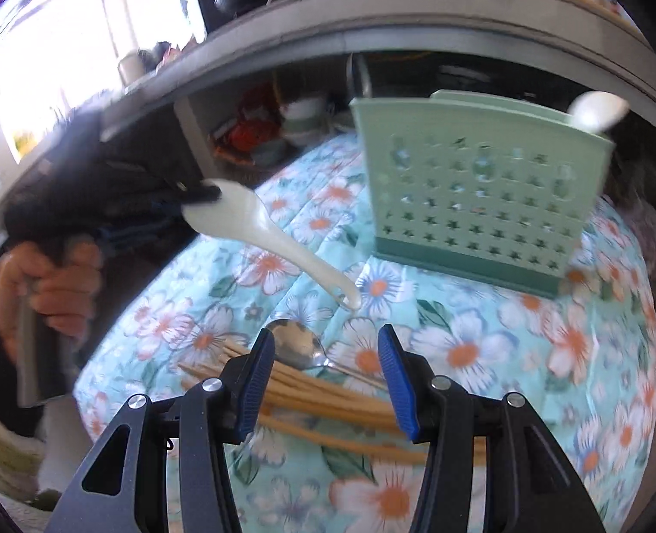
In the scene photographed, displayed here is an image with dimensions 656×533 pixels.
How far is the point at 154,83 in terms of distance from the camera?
540 millimetres

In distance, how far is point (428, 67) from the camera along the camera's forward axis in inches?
21.89

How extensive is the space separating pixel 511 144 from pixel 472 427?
152 mm

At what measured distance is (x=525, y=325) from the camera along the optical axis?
149 millimetres

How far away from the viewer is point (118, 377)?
175mm

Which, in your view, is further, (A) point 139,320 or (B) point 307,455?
(A) point 139,320

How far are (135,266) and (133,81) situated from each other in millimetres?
913

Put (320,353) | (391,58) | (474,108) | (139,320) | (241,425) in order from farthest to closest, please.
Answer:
(391,58) > (139,320) > (320,353) > (474,108) > (241,425)

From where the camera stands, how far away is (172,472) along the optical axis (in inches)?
4.68

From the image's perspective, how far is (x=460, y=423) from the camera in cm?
5.7

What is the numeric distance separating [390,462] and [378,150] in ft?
0.67

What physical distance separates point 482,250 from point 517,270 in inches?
1.43

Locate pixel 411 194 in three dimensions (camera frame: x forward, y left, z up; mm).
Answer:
(186, -62, 53)

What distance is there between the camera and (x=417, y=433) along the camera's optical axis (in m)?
0.06

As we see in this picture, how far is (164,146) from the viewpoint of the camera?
3.616 ft

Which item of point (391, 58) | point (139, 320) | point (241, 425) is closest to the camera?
point (241, 425)

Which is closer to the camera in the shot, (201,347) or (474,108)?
(474,108)

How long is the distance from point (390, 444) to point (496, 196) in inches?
6.81

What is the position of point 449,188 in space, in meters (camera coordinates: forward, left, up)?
(0.166, -0.085, 0.054)

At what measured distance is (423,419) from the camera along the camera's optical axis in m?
0.07

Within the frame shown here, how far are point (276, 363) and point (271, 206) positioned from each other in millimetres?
201

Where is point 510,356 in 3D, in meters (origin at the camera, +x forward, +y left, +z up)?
(0.140, -0.123, -0.060)
